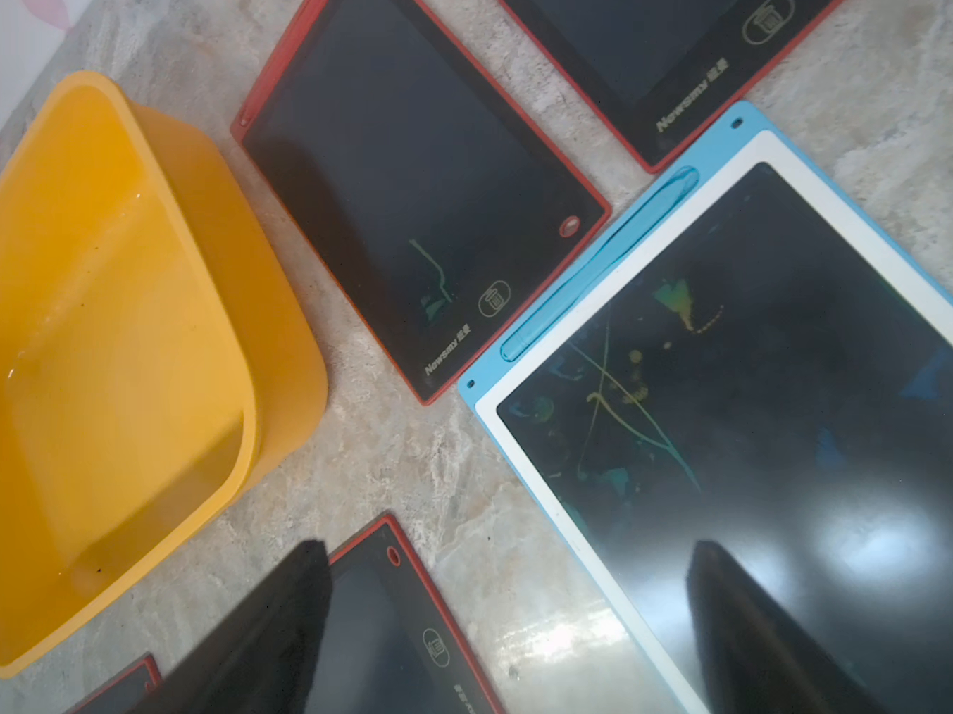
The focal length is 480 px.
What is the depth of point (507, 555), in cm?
25.4
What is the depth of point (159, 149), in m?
0.252
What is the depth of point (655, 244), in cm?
21.8
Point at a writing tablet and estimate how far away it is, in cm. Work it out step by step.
Pixel: (432, 196)
Edge pixels: (309, 240), (488, 76)
Apparent span = sqrt((488 - 309)**2 + (240 - 76)**2) = 243 px
Real span ~ 14.4 cm
Depth = focal length * real span / apparent span = 480 * 14.4 / 243 = 28.4 cm
